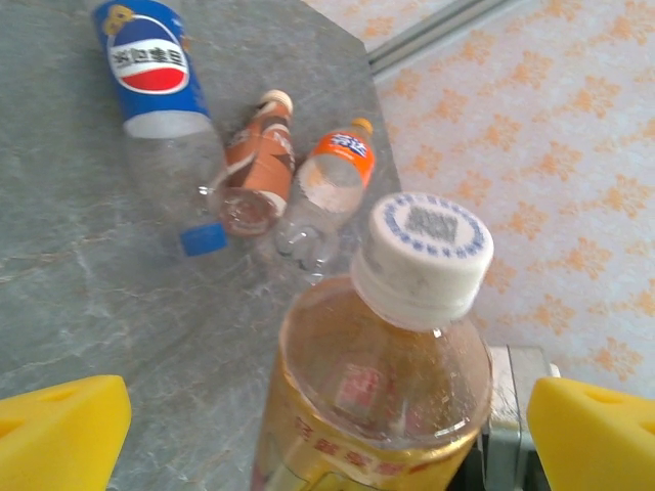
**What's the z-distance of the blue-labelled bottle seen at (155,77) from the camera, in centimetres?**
25.6cm

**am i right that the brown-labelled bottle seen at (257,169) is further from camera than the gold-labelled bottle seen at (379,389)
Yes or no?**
yes

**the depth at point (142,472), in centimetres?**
24.2cm

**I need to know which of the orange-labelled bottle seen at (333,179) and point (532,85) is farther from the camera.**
point (532,85)

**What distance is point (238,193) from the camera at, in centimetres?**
29.3cm

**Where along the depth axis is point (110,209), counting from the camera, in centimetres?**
26.5cm

